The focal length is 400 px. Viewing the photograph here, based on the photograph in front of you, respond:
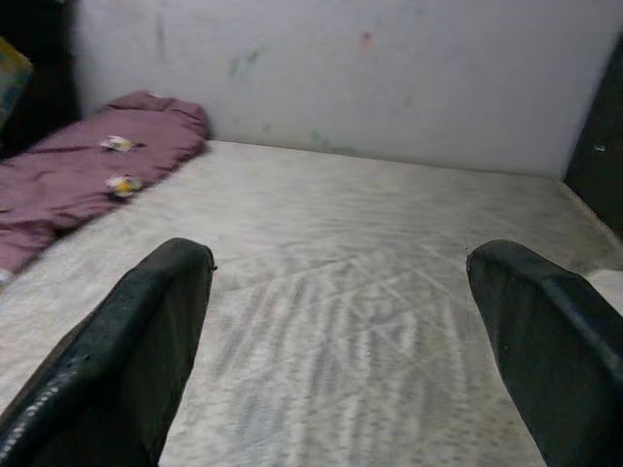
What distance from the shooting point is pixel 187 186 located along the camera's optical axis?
1.137 meters

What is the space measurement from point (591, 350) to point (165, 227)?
3.132 feet

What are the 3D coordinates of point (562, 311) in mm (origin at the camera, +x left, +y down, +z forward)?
(-44, 14, 69)

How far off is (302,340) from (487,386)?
0.283 meters

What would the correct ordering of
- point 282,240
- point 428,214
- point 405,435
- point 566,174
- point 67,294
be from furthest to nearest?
1. point 566,174
2. point 428,214
3. point 282,240
4. point 67,294
5. point 405,435

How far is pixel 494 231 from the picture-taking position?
3.210ft

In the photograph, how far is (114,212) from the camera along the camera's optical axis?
0.990 m

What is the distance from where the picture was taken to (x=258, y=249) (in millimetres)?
865

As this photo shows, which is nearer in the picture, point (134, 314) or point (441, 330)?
point (134, 314)

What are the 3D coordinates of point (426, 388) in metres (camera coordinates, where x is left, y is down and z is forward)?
(-0.167, 0.229, 0.572)

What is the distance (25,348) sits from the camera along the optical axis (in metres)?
0.607

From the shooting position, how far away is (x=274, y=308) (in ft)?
2.303

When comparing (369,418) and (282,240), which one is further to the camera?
(282,240)

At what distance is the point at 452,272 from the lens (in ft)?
2.695

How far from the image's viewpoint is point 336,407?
537 millimetres

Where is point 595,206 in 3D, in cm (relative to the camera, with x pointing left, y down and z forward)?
(-77.0, -6.2, 107.4)

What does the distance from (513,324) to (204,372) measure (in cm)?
56.2

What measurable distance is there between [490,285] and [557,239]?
1018 millimetres

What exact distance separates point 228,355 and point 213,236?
35.8 centimetres

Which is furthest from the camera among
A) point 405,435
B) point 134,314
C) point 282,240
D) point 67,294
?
point 282,240

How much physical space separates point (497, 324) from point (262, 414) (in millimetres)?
495

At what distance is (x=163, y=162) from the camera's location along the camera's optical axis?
1.212m

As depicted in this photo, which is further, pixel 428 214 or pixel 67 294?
pixel 428 214
